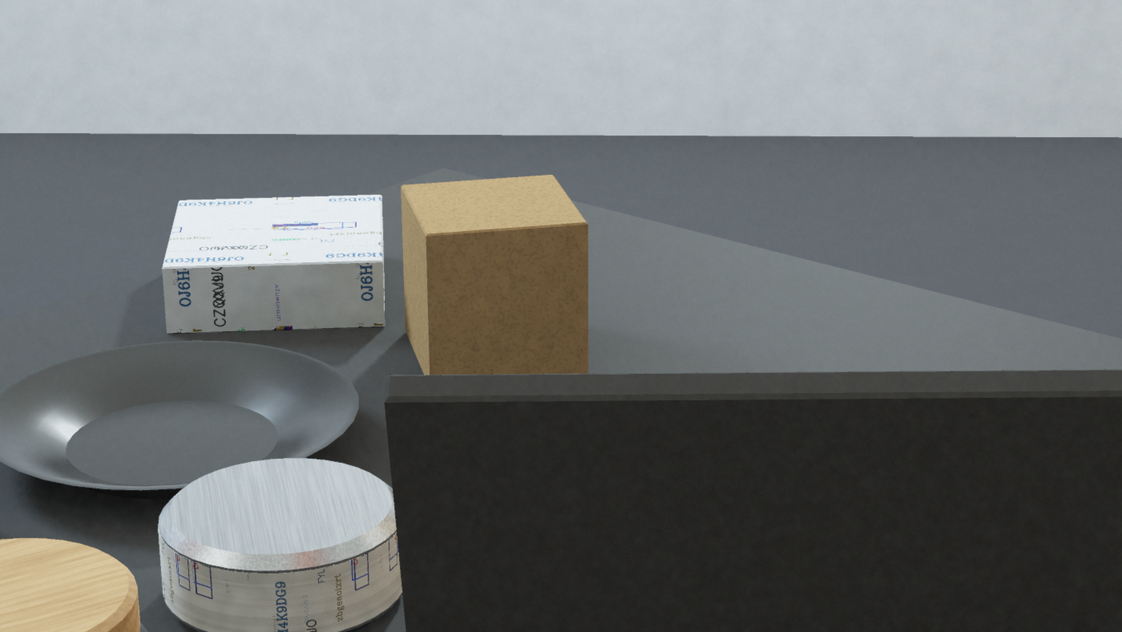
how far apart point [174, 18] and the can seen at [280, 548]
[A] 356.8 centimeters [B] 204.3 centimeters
[A] 356.8 centimeters

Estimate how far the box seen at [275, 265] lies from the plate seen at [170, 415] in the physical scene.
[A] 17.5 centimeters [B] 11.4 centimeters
[B] 11.4 centimeters

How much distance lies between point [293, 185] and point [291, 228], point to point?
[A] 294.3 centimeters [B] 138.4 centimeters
[A] 294.3 centimeters

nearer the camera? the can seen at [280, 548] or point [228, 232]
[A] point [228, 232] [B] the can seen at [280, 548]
[B] the can seen at [280, 548]

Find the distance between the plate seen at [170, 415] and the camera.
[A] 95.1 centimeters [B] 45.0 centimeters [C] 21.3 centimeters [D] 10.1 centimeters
[A] 95.1 centimeters

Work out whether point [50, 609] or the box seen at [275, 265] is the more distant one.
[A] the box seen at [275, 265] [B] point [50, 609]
[A] the box seen at [275, 265]

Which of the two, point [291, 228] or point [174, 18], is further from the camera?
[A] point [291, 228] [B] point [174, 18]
[B] point [174, 18]

